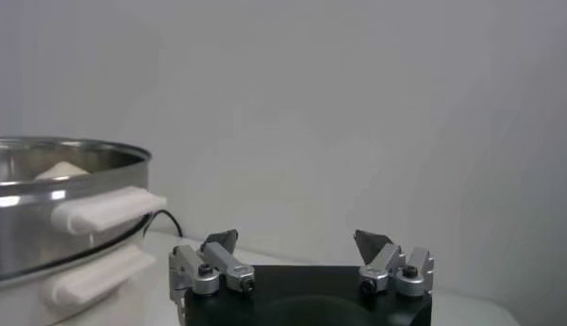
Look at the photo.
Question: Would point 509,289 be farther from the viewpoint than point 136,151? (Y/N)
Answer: Y

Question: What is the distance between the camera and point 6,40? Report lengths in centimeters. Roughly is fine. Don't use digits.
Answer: seventy-five centimetres

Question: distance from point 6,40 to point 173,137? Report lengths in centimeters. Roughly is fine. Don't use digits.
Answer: fifty-one centimetres

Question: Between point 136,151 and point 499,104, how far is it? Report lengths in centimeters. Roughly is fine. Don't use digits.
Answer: fifty-two centimetres

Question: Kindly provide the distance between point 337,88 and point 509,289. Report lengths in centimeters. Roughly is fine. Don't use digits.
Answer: forty-three centimetres

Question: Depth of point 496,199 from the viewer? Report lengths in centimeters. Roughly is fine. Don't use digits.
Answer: forty-eight centimetres

